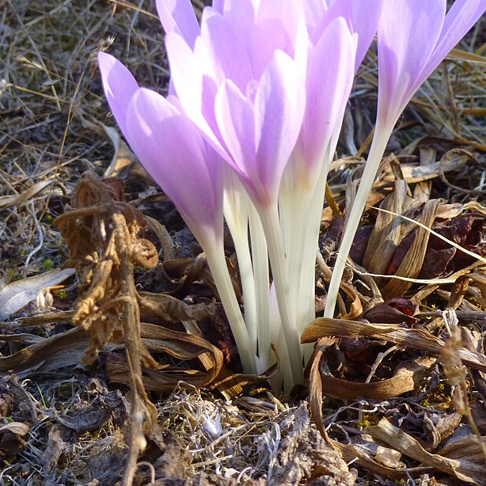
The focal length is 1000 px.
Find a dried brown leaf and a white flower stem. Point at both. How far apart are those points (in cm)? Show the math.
Dried brown leaf: pixel (21, 294), depth ≈ 39.9 cm
White flower stem: pixel (358, 209), depth ≈ 33.6 cm
Offset across the image ≈ 13.1 cm
Depth offset = 39.9 − 33.6 = 6.3 cm
Straight-line distance = √(offset across the image² + depth offset²) = √(13.1² + 6.3²) = 14.5 cm
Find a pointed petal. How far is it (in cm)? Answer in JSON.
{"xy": [408, 32], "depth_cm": 31.1}
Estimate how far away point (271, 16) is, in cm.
29.2
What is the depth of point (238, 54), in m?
0.299
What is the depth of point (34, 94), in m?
0.551
